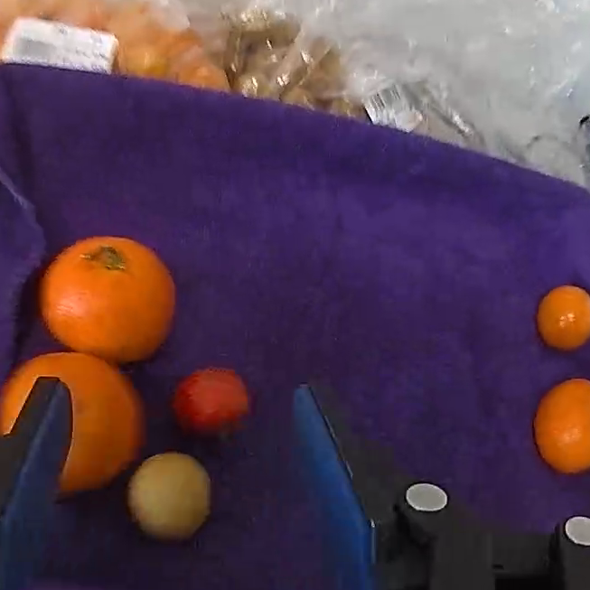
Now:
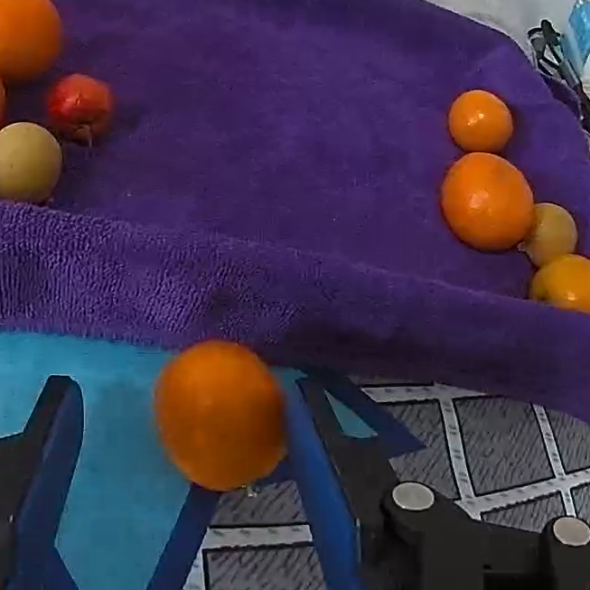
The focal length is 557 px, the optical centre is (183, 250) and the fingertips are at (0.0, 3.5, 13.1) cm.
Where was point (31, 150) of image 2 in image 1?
[178, 492]
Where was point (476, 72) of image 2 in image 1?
[556, 240]
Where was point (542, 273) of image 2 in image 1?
out of view
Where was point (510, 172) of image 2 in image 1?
out of view
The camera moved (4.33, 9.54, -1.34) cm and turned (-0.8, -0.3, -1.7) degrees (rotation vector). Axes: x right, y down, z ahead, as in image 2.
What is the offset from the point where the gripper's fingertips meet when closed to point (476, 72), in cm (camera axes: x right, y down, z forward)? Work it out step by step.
Match in image 1: (556, 240)
Lens distortion: too large to triangulate
Depth by eye ≈ 26.8 cm
Right of the camera ≈ 16.3 cm
Down from the camera ≈ -9.9 cm
From the fingertips = (right, down, depth) − fingertips = (16.3, -9.9, 26.8) − (0.0, 3.5, 13.1) = (16.3, -13.4, 13.7) cm
Would closing now pinch that exact spot? no
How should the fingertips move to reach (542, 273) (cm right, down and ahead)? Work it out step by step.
Match in image 1: out of view, so can't triangulate
Depth by eye ≈ 17.3 cm
Right of the camera ≈ 13.1 cm
Down from the camera ≈ 0.8 cm
From the fingertips = (right, down, depth) − fingertips = (13.1, 0.8, 17.3) − (0.0, 3.5, 13.1) = (13.1, -2.7, 4.2) cm
Would closing now pinch that exact spot? no
